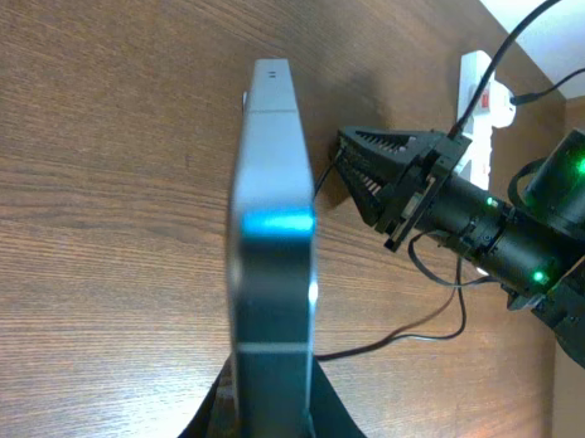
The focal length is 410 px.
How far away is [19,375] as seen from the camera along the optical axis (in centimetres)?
22.4

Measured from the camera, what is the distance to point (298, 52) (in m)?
0.373

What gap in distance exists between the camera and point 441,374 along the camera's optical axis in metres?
0.540

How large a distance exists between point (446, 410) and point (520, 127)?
0.487m

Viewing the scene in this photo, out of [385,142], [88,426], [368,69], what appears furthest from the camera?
[368,69]

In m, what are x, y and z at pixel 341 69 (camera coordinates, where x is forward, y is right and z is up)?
(0.412, 0.048, 0.149)

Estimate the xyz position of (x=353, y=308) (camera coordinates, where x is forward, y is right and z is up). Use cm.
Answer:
(42.0, 6.2, -9.2)

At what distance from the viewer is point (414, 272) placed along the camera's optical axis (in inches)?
19.49

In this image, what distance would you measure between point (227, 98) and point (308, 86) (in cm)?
9.4

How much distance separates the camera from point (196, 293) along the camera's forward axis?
0.300 metres

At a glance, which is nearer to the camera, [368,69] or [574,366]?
[368,69]

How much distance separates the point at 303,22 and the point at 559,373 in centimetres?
85.4

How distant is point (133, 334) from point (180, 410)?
0.071m

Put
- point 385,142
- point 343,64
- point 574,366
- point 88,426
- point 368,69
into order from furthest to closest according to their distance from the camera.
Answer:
point 574,366
point 368,69
point 343,64
point 385,142
point 88,426

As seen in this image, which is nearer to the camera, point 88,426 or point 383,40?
point 88,426

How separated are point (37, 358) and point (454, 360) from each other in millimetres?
508

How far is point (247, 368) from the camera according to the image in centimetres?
5.5

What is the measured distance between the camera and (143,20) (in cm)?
27.6

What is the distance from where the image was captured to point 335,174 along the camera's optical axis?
0.403m

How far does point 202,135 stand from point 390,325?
0.299m

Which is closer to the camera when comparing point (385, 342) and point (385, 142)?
point (385, 142)

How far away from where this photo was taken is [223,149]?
12.53 inches

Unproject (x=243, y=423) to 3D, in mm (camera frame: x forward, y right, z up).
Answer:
(59, -7, -30)
